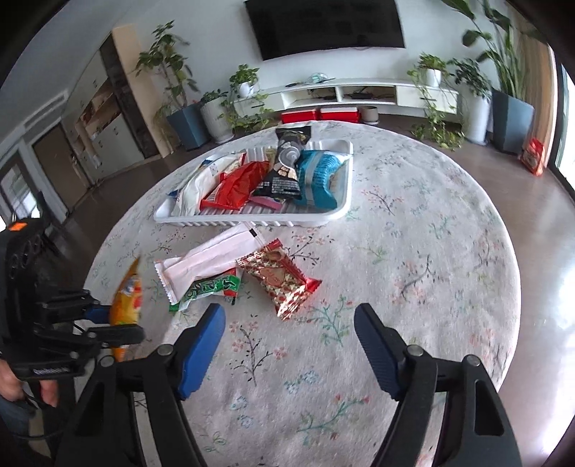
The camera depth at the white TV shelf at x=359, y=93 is 1.53 m.
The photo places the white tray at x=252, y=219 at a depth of 0.22 m.
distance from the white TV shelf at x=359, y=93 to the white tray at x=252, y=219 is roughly 2.00 m
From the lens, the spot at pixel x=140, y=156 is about 2.66 m away.
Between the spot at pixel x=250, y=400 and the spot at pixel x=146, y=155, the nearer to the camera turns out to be the spot at pixel x=250, y=400.
